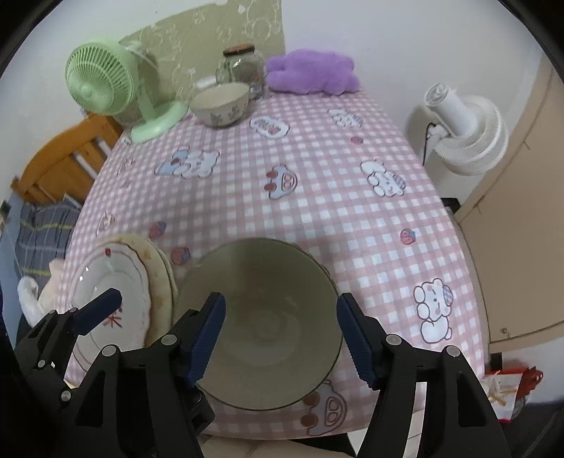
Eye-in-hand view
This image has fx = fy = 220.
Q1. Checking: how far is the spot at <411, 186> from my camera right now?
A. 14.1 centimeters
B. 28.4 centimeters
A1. B

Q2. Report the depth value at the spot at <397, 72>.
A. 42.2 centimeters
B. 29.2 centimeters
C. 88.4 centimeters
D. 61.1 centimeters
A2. A

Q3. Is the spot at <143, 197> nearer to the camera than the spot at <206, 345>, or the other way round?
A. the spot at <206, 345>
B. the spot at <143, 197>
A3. A

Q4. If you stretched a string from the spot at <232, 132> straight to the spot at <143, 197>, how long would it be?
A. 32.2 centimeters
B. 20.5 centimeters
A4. B

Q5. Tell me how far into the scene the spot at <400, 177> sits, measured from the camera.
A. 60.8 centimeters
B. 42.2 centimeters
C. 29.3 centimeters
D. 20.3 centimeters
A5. C

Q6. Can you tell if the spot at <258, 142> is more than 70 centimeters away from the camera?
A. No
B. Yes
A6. A

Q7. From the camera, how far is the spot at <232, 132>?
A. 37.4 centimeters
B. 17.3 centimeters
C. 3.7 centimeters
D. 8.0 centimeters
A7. A

